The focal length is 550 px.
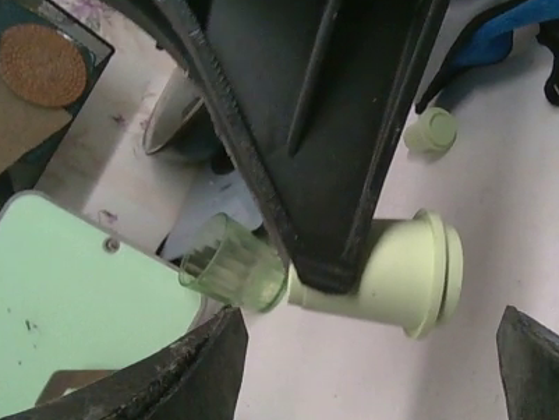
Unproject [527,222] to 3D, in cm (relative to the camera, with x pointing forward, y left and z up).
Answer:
(34.9, -16.6, -0.8)

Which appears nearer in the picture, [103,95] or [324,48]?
[324,48]

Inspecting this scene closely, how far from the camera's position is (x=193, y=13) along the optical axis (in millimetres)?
131

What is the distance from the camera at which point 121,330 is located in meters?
0.586

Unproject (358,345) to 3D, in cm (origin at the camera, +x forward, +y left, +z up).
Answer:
(42.3, -6.3, -10.8)

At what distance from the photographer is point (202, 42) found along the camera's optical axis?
0.424 feet

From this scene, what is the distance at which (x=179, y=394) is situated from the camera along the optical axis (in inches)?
3.83

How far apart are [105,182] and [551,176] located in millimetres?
609

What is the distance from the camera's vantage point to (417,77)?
0.431 feet

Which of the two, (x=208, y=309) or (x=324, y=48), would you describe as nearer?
(x=324, y=48)

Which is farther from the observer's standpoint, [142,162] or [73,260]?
[142,162]

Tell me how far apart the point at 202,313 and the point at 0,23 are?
414mm

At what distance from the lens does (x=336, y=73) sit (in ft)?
0.439

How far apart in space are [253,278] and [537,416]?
0.434 metres

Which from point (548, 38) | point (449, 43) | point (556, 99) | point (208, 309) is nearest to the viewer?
point (556, 99)

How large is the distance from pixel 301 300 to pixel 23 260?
53.1cm

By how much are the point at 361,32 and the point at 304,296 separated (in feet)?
0.222

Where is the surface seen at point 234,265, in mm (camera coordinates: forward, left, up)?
(525, 41, -54)

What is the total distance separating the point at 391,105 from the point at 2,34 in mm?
671

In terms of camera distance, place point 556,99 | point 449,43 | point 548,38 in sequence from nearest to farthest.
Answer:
point 556,99 < point 548,38 < point 449,43

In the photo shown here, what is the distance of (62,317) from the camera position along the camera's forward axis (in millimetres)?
590

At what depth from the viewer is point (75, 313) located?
590 mm

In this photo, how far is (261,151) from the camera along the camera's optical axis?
134mm
